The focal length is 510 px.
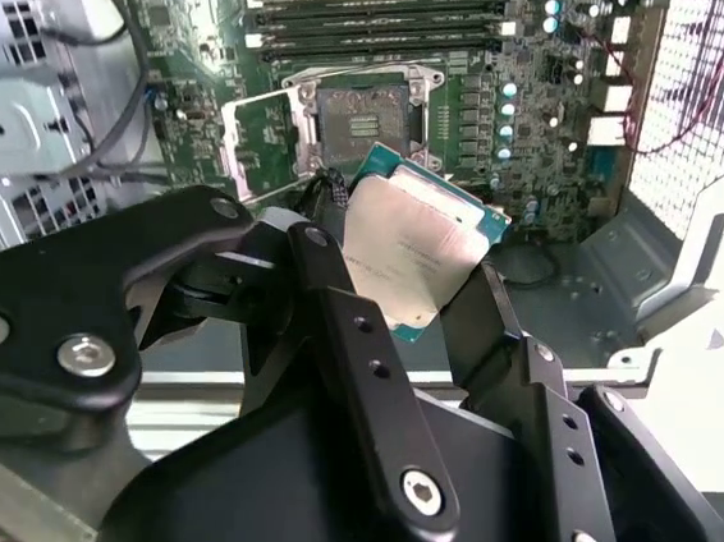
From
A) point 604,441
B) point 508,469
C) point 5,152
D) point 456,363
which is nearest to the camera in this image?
point 508,469

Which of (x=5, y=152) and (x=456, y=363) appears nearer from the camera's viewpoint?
(x=456, y=363)

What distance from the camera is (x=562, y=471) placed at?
8.1 centimetres

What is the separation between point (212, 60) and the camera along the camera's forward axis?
324 millimetres

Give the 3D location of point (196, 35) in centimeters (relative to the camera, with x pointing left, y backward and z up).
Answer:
(10.3, -31.7, 14.7)

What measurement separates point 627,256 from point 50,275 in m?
0.278

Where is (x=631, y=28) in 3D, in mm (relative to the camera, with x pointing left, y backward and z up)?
(-153, -285, 137)

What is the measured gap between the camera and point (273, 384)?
0.319 ft

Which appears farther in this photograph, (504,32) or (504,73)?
(504,73)

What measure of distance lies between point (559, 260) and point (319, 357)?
302mm

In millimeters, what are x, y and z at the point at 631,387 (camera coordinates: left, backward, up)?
(-132, -244, -57)

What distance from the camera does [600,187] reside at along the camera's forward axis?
342mm

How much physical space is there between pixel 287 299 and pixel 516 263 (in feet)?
0.903

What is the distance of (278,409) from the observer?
7.6 cm

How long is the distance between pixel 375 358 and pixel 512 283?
0.267 m

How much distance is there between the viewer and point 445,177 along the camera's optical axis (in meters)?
0.353

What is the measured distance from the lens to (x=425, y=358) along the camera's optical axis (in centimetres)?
26.4

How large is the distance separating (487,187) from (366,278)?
0.736 ft

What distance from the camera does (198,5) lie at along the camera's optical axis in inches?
12.13

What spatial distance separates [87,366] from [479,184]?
0.319 meters

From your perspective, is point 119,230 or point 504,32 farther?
point 504,32

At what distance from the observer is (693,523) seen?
0.086m

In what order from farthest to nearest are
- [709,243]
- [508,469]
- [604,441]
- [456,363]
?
[709,243], [456,363], [604,441], [508,469]
